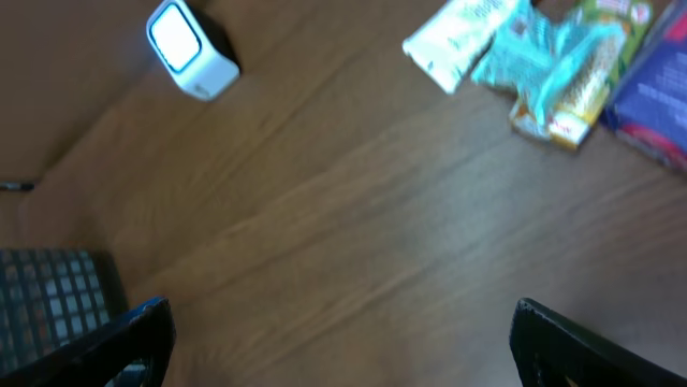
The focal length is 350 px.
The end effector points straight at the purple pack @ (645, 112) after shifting 9.4 inches to the right and 0.6 inches up.
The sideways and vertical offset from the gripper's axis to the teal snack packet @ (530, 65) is 6.7 inches to the right and 1.8 inches up.
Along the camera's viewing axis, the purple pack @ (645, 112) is 10.7 inches out.
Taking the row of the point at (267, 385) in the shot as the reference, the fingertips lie above it.
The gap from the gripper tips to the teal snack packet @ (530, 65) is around 12.4 inches.
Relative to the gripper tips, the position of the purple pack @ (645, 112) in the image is higher.
